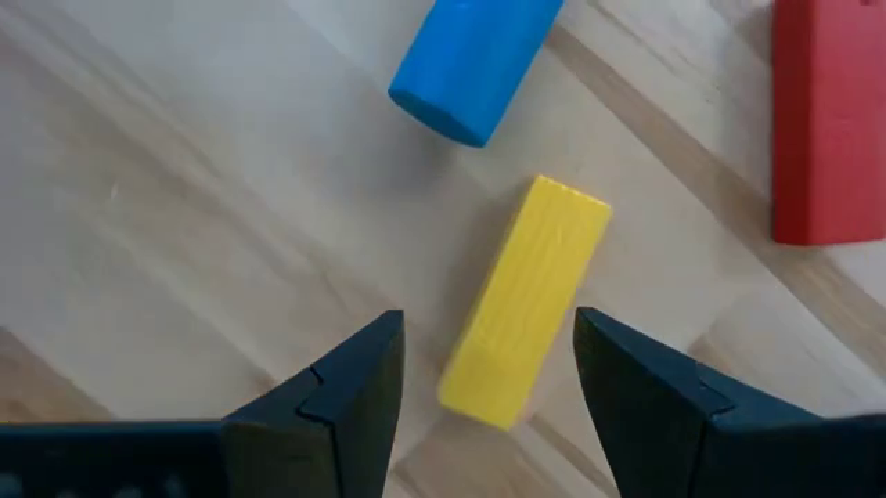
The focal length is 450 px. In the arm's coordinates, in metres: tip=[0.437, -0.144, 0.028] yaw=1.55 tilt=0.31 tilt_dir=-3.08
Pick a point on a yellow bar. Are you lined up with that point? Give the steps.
Yellow bar: at (526, 300)
Spot straight below the gripper: (488, 312)
Error right in the picture ≈ 0.011 m
Error up in the picture ≈ 0.004 m
Picture right, in the arm's axes = (cos(yaw), sin(yaw)) = (cos(1.55), sin(1.55)) = (0.021, 1.000)
Picture up, in the arm's axes = (-sin(yaw), cos(yaw)) = (-1.000, 0.021)
Move = error right × picture right + error up × picture up = 0.011 × (0.021, 1.000) + 0.004 × (-1.000, 0.021) = (-0.004, 0.011) m
Target = tip + move = (0.437, -0.144) + (-0.004, 0.011) = (0.433, -0.133) m
Length of the move = √((-0.004)² + 0.011²) = 0.012 m
Lined up (within 0.02 m)? 0.012 < 0.02, so yes
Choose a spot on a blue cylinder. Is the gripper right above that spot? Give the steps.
Blue cylinder: at (474, 64)
Spot straight below the gripper: (488, 312)
Error right in the picture ≈ -0.004 m
Error up in the picture ≈ 0.066 m
Picture right, in the arm's axes = (cos(yaw), sin(yaw)) = (cos(1.55), sin(1.55)) = (0.021, 1.000)
Picture up, in the arm's axes = (-sin(yaw), cos(yaw)) = (-1.000, 0.021)
Move = error right × picture right + error up × picture up = -0.004 × (0.021, 1.000) + 0.066 × (-1.000, 0.021) = (-0.066, -0.003) m
Target = tip + move = (0.437, -0.144) + (-0.066, -0.003) = (0.371, -0.147) m
Length of the move = √((-0.066)² + (-0.003)²) = 0.066 m
Lined up (within 0.02 m)? 0.066 ≥ 0.02, so no
